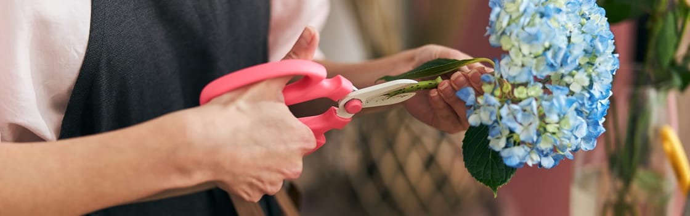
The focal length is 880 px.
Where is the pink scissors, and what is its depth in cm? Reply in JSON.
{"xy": [313, 91], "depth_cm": 68.8}
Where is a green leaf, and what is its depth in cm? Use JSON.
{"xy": [434, 68], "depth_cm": 75.5}
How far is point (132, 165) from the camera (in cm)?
63.0
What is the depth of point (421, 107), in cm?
80.2
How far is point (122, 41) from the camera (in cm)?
78.2
